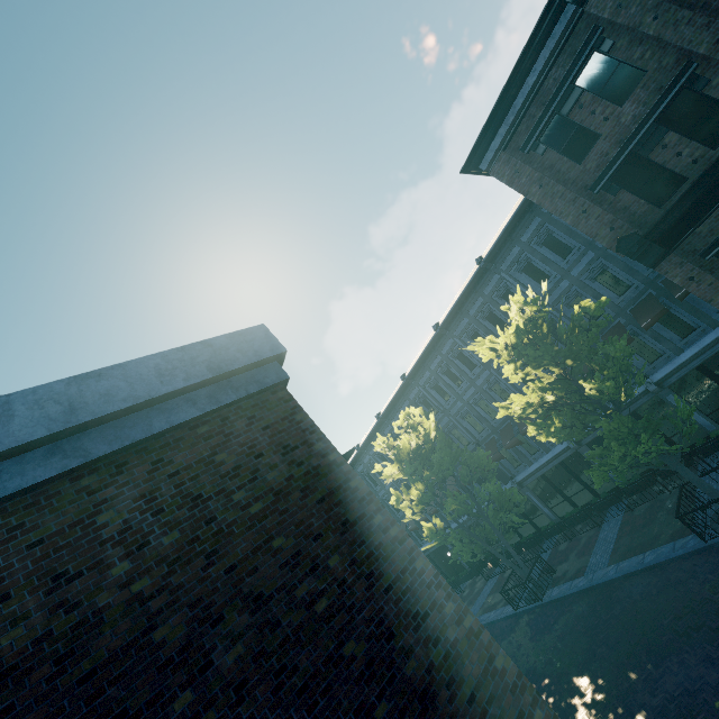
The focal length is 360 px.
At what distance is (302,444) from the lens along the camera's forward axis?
4.64 m

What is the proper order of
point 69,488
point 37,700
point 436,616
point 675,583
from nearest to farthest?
point 37,700, point 69,488, point 436,616, point 675,583

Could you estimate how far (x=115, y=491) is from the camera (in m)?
3.54

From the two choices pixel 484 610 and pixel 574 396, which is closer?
pixel 574 396

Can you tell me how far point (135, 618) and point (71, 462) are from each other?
157 cm

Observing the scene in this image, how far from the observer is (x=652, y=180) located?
11.8 metres

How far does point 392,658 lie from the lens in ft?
11.1

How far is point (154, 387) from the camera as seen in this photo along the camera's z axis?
4.18 metres

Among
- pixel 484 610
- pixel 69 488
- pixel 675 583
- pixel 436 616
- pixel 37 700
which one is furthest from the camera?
pixel 484 610

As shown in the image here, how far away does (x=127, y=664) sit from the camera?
2775 mm

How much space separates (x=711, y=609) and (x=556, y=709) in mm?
5509

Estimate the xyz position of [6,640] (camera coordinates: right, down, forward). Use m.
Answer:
(-2.60, 2.07, 2.65)

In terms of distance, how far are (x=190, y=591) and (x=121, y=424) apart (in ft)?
6.16

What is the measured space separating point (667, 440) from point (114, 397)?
21.9m

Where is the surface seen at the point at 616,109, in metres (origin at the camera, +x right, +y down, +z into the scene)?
(8.38, -8.16, 11.73)

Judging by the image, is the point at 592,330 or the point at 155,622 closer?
the point at 155,622

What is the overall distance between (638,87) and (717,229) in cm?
507

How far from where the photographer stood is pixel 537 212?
1770 centimetres

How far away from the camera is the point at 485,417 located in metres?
23.5

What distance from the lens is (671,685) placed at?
891cm

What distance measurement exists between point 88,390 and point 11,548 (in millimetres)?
1525

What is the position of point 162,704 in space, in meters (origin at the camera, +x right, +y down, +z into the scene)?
(-1.48, 2.59, 2.70)

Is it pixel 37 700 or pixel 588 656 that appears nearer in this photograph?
pixel 37 700
